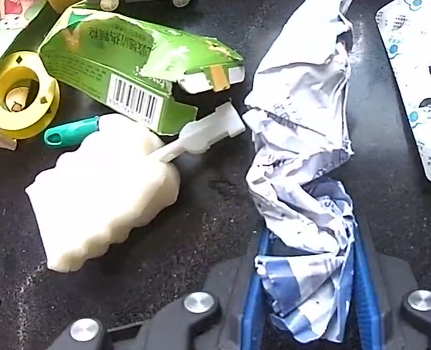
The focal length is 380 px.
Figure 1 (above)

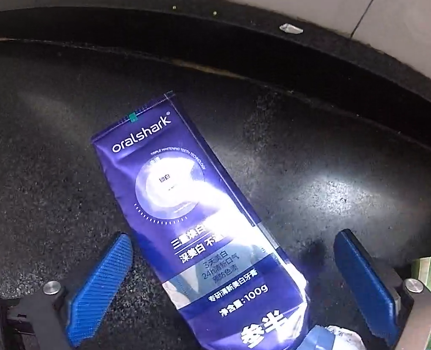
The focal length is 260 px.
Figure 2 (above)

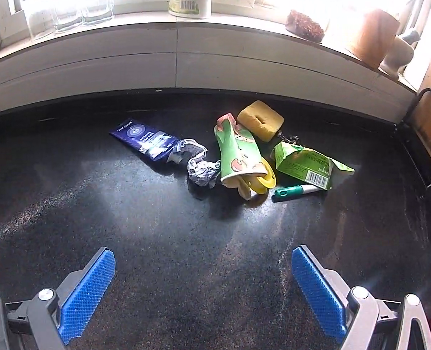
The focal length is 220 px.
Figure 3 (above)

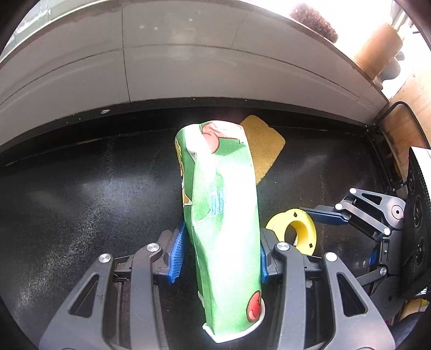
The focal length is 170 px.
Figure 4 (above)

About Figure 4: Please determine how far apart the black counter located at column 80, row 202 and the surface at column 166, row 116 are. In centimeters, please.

15.4

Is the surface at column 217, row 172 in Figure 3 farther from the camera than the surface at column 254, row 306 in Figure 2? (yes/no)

yes

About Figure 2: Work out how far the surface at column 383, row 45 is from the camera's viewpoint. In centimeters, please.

10.1

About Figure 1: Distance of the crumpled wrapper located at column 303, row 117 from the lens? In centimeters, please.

11.2

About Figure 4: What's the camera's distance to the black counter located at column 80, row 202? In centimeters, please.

14.6

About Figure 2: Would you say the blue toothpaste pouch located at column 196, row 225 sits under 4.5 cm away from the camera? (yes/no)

no

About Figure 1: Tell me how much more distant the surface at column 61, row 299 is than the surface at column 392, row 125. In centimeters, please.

3.5

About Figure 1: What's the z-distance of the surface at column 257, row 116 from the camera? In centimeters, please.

11.7

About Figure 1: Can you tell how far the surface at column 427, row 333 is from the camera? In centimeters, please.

6.5

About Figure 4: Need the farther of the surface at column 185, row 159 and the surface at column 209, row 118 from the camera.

surface at column 209, row 118

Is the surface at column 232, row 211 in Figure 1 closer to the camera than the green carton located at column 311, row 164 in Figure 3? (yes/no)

yes

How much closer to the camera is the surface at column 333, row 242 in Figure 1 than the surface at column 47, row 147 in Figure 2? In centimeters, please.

3.6

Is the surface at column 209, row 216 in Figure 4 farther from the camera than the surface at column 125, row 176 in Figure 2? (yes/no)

no

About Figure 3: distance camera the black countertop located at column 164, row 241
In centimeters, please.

26.1

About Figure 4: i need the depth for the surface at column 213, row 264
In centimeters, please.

6.9

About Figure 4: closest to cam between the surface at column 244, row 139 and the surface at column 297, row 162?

surface at column 244, row 139

